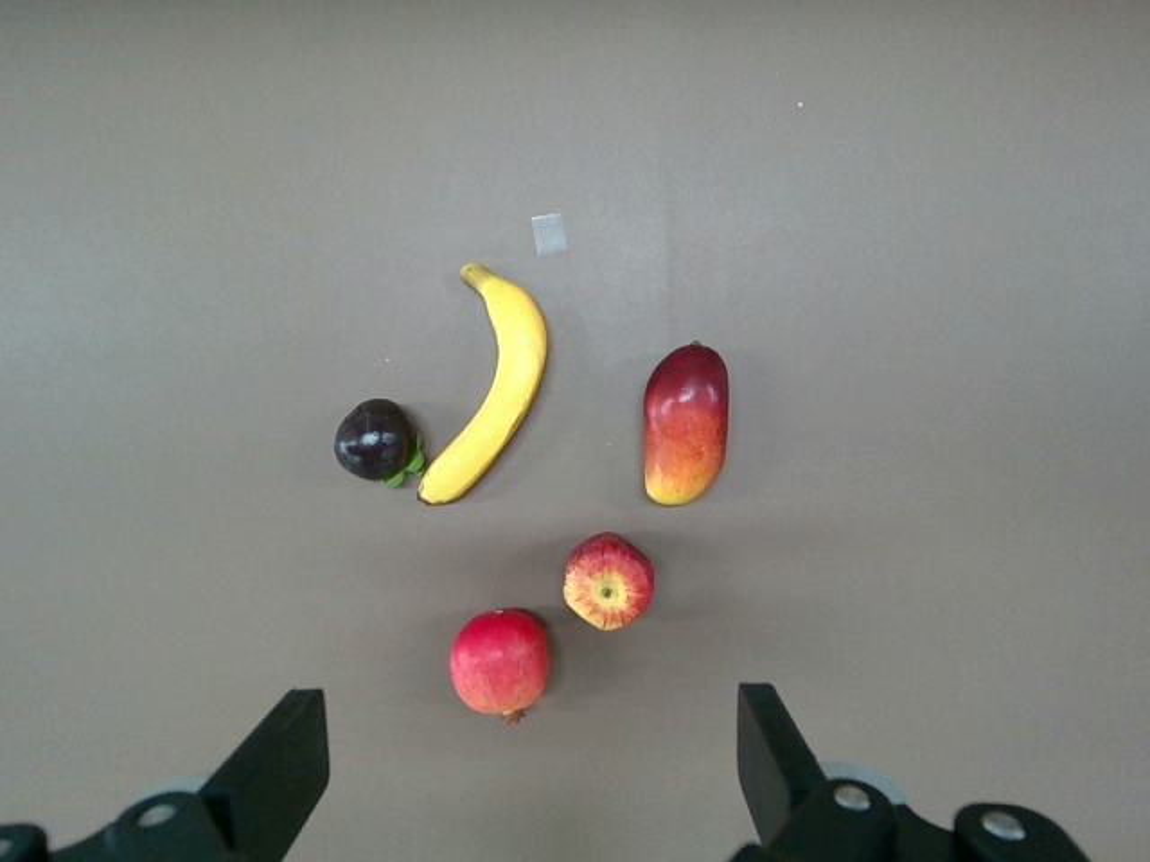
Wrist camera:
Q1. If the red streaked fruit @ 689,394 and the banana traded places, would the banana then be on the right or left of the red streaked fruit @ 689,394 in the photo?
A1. right

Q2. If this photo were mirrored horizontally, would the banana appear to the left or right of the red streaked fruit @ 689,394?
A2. right

